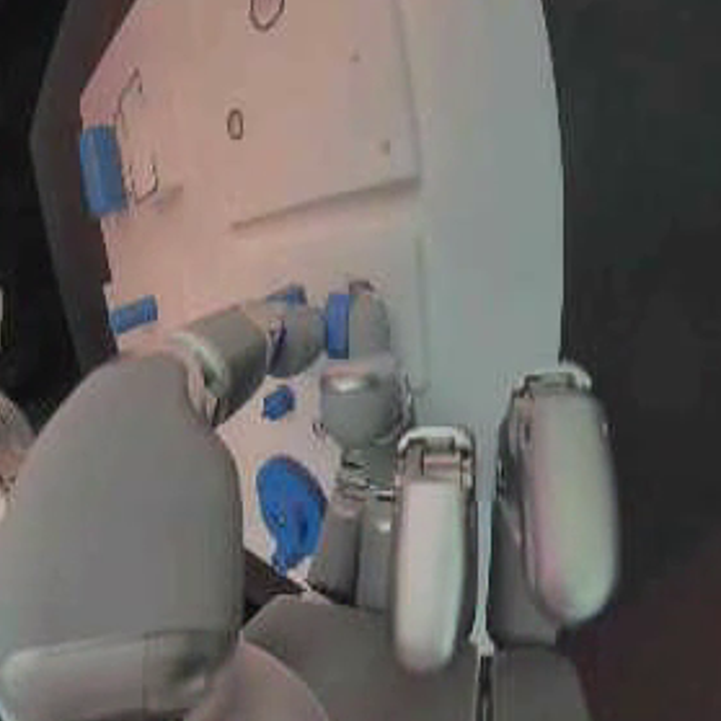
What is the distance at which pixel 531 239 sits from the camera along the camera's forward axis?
118mm

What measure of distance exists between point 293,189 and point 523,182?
0.316 feet

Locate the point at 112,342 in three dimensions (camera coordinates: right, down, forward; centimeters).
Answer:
(-28.4, -2.2, 34.4)

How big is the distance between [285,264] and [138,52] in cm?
19.1

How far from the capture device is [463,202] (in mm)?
126

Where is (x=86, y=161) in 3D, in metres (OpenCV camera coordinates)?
(-0.214, -0.138, 0.216)

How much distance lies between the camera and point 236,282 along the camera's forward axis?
195 millimetres

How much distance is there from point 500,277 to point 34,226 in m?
0.66

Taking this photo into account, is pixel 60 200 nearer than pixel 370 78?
No

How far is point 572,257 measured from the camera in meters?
0.11

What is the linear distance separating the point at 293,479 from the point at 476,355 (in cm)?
12.6

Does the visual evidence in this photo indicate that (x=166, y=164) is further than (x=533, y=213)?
Yes

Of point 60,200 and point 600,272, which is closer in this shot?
point 600,272

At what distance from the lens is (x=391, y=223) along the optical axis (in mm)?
142

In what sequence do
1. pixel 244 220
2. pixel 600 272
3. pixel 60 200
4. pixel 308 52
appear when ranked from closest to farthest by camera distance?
pixel 600 272
pixel 308 52
pixel 244 220
pixel 60 200

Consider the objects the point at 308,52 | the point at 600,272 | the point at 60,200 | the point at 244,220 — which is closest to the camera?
the point at 600,272

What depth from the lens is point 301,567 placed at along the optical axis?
0.24 m

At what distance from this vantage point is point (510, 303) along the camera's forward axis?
127 mm

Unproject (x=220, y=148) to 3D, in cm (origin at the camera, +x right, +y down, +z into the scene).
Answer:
(-7.2, -9.4, 17.1)

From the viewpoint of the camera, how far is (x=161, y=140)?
0.599 feet

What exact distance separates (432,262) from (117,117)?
9.98 inches

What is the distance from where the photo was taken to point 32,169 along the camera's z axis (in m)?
0.39

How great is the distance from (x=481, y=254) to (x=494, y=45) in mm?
61
